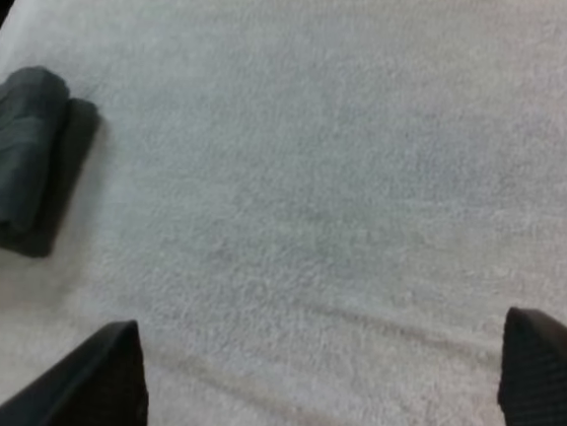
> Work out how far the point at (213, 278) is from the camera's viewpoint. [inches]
17.8 in.
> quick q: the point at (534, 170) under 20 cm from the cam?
Nope.
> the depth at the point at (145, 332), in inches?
18.2 in.
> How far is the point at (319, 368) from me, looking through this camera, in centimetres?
38.8 cm.
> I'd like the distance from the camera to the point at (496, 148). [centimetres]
39.1 cm.
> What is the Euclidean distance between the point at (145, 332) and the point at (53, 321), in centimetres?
9.8 cm.
